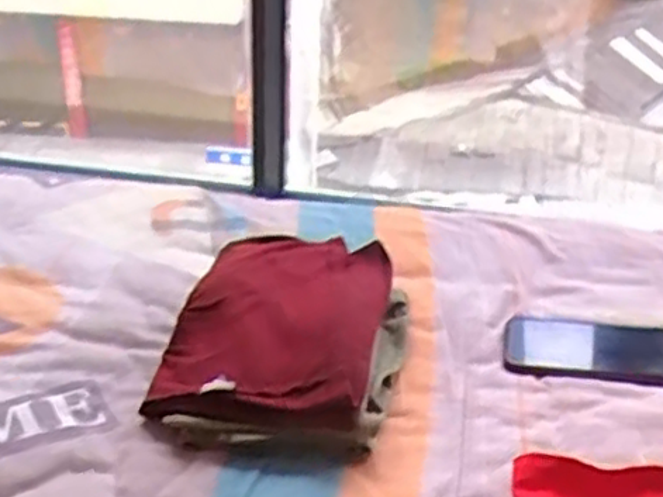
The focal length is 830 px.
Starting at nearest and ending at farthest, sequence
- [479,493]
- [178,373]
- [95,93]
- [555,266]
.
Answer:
[479,493], [178,373], [555,266], [95,93]

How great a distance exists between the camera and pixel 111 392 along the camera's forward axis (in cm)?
72.9

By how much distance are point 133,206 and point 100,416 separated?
36.0cm

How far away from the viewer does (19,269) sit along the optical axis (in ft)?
2.929

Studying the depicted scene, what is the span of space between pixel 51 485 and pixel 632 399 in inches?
18.92

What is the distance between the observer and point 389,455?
0.665 meters

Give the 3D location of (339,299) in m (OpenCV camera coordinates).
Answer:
(0.008, 0.046, 0.761)

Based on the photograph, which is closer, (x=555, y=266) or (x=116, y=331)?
(x=116, y=331)

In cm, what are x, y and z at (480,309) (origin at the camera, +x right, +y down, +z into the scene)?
(15.0, 6.1, 83.9)

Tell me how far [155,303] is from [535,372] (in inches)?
14.78

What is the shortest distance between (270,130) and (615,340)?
3.297ft

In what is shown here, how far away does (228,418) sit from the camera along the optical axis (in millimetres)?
661

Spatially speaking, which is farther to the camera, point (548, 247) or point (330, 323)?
point (548, 247)

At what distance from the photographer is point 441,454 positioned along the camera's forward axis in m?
0.669

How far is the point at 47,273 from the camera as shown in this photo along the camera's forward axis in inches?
35.07

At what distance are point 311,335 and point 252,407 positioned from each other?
0.087 m

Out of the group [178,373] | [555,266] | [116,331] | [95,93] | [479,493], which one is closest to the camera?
[479,493]

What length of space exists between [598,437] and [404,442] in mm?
159

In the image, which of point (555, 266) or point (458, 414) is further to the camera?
point (555, 266)

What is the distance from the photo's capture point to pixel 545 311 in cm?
83.9

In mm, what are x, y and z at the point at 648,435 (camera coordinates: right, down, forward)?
(258, 152, 675)

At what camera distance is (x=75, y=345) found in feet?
2.585

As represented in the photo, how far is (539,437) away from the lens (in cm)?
69.1
